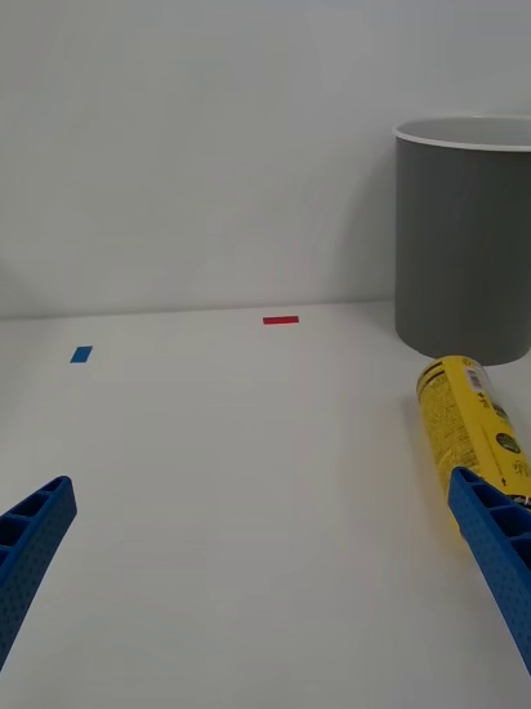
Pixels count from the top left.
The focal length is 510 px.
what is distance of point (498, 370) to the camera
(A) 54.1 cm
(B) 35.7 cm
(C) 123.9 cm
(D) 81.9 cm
(A) 54.1 cm
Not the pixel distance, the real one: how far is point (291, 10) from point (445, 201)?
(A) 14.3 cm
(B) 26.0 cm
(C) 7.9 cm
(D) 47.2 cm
(B) 26.0 cm
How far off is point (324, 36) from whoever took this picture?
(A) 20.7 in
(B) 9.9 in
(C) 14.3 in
(A) 20.7 in
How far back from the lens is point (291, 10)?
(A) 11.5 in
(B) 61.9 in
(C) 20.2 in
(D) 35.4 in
(C) 20.2 in
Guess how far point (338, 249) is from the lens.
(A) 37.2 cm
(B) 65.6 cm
(B) 65.6 cm
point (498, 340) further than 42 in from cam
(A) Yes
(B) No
(B) No
